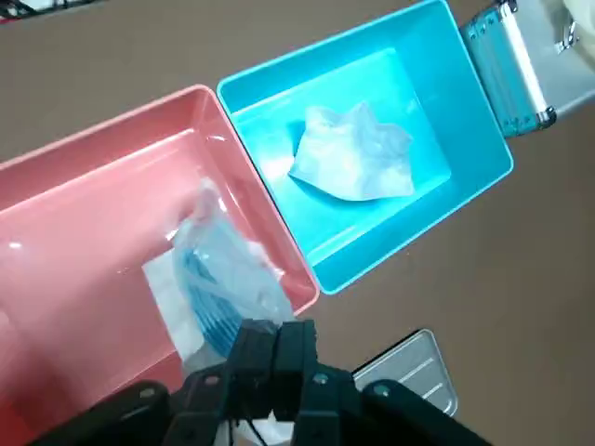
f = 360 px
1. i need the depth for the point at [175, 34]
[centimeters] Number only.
43.1
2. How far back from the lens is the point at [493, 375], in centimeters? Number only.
58.2
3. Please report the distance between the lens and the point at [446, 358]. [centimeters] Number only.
55.1
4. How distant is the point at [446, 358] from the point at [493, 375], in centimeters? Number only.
10.3
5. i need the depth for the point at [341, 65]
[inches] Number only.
19.8
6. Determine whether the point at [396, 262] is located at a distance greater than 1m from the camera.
No.
